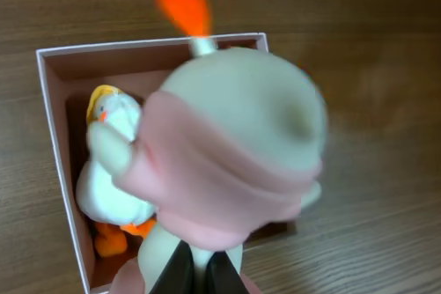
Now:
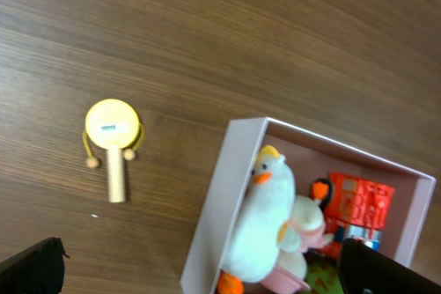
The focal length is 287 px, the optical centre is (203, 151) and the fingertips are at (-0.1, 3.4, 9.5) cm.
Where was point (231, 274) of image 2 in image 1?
[113, 226]
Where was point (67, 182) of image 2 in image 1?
out of view
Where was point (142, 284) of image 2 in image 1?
[54, 276]
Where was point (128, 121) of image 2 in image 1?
out of view
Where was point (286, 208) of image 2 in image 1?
[130, 130]
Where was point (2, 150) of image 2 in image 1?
out of view
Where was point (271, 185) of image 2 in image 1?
[108, 120]
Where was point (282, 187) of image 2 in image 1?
[117, 117]
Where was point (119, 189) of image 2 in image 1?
out of view
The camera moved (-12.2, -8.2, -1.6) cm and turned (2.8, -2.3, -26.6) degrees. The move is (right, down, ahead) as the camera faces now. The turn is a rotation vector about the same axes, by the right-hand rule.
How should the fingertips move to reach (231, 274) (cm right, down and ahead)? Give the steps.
Match in image 1: (113, 226)
Lens distortion: small
With the camera's turn undone = (113, 226) rotated by (-2.8, 2.3, 26.6) degrees = (97, 194)
Parallax in x = 97 - 231 = -134 px
Pixels from centre = 97 - 203 = -106 px
Depth = (focal length * move right - pixels from centre * move ahead) / parallax = (287 * (-12.2) - (-106) * (-1.6)) / (-134) = (-3501.4 - 169.6) / (-134) = -3671 / (-134) = 27.4 cm
Right of the camera = (x - centre x) * depth / focal length = (231 - 203) * 27.4 / 287 = 2.7 cm
Down from the camera = (y - centre y) * depth / focal length = (274 - 151) * 27.4 / 287 = 11.7 cm
From the fingertips = (right, down, depth) - fingertips = (2.7, 11.7, 27.4) - (-0.1, 3.4, 9.5) = (2.8, 8.3, 17.9) cm
Is that point where the fingertips would close? no
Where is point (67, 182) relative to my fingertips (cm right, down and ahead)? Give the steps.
Match in image 1: out of view, so can't triangulate
Depth ≈ 28.8 cm
Right of the camera = (x - centre x) * depth / focal length = (67 - 203) * 28.8 / 287 = -13.6 cm
Down from the camera = (y - centre y) * depth / focal length = (182 - 151) * 28.8 / 287 = 3.1 cm
From the fingertips = (right, down, depth) - fingertips = (-13.6, 3.1, 28.8) - (-0.1, 3.4, 9.5) = (-13.5, -0.3, 19.3) cm
Is that point where the fingertips would close? no
